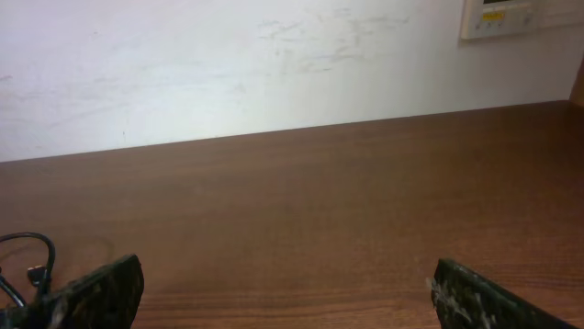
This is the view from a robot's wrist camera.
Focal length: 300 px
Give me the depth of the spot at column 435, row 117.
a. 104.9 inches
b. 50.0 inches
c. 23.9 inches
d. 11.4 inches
c. 23.9 inches
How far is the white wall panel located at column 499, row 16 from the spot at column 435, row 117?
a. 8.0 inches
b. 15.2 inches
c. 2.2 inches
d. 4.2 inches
a. 8.0 inches
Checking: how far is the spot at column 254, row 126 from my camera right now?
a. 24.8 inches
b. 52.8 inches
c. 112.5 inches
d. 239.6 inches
a. 24.8 inches
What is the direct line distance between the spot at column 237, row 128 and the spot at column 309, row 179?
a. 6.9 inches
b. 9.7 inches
b. 9.7 inches
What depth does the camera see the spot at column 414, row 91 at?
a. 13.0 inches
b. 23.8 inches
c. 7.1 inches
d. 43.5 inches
b. 23.8 inches
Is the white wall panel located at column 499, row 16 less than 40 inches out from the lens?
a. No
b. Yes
b. Yes
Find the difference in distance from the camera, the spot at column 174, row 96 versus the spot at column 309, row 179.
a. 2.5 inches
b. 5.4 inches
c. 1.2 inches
b. 5.4 inches
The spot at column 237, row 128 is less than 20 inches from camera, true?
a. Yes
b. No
b. No
